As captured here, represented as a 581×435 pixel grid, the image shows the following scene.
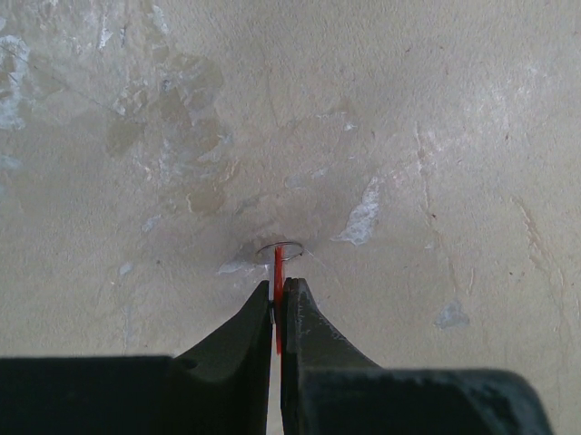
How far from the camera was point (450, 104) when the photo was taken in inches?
5.80

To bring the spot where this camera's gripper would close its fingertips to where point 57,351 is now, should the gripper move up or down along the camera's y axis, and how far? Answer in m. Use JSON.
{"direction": "down", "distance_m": 0.031}

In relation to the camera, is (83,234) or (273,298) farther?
(83,234)

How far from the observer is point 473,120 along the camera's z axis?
0.493ft

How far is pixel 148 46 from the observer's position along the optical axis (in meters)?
0.130

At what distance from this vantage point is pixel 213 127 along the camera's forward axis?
142 millimetres

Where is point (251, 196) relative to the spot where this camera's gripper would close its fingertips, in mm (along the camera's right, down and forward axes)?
(-13, -34, 4)

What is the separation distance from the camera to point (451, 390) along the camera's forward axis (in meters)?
0.032

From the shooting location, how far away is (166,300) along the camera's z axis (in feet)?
0.538

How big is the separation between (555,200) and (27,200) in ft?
0.701

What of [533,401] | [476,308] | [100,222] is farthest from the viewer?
[476,308]

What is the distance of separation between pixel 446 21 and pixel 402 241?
0.282 ft

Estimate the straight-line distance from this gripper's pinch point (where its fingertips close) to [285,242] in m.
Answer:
0.019

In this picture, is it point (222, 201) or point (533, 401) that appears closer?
point (533, 401)

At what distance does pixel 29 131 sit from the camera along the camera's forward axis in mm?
136

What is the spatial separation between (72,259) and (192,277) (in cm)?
4.6

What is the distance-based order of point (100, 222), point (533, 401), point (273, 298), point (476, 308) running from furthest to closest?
point (476, 308), point (100, 222), point (273, 298), point (533, 401)

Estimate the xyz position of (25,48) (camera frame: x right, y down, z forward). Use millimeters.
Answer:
(-85, -54, 127)

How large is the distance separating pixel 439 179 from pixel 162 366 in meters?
0.146

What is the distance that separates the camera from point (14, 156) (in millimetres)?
138

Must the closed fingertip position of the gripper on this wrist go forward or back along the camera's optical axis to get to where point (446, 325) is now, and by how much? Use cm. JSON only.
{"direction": "forward", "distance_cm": 3.6}

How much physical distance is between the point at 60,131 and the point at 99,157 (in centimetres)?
1.5

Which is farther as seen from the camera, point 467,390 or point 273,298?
point 273,298

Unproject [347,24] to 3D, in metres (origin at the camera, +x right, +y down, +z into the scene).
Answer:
(0.020, -0.067, 0.134)

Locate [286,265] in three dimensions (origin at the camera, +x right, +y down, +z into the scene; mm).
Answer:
(-2, 20, 164)

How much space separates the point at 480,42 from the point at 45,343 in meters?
0.210

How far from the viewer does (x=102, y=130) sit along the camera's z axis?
13.8 cm
